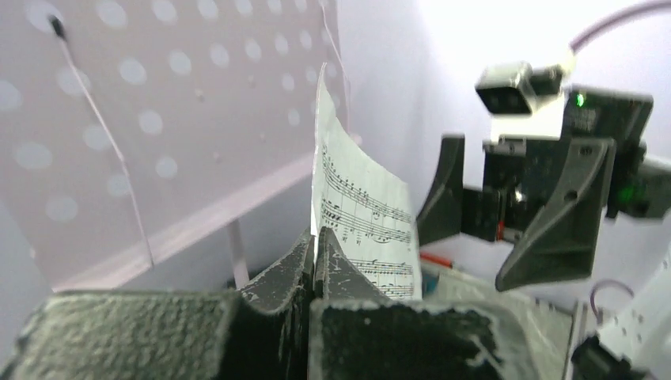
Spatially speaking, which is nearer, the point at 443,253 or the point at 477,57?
the point at 477,57

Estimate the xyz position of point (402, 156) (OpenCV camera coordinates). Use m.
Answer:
(0.193, -0.102, 0.975)

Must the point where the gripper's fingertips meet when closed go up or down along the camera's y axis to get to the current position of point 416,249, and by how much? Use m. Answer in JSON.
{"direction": "down", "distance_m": 0.028}

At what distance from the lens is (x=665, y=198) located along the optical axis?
0.33 meters

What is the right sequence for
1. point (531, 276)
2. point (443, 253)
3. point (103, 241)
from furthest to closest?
1. point (443, 253)
2. point (103, 241)
3. point (531, 276)

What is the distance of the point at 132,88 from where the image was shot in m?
0.28

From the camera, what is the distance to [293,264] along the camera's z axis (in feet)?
0.32

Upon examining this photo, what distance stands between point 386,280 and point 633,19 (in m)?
0.72

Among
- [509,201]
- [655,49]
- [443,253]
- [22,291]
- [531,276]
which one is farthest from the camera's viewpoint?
[443,253]

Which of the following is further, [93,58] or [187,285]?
[187,285]

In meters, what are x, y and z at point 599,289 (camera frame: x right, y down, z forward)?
(0.616, 0.226, 0.786)

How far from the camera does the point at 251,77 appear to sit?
36.9cm

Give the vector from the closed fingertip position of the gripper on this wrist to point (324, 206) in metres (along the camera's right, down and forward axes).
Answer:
(0.001, -0.011, 0.010)

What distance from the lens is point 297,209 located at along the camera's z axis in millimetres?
1027

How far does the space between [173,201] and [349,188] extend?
0.22 metres

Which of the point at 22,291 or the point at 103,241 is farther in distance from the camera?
the point at 22,291

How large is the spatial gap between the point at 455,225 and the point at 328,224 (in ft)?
0.69

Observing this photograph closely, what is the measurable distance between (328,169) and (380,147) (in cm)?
86.5

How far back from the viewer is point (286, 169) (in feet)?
1.43

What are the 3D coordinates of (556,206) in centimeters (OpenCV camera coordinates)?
(15.7, 1.0, 23.9)

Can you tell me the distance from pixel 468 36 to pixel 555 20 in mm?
168

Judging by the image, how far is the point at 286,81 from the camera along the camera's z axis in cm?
41.0

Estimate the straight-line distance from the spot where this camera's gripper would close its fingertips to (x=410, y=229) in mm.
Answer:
129

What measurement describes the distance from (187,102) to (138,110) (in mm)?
44

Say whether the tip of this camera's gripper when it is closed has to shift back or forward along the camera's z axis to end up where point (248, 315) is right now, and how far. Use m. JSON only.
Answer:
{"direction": "back", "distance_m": 0.110}

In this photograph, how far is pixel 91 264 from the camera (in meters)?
0.28

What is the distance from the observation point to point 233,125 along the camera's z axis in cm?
36.3
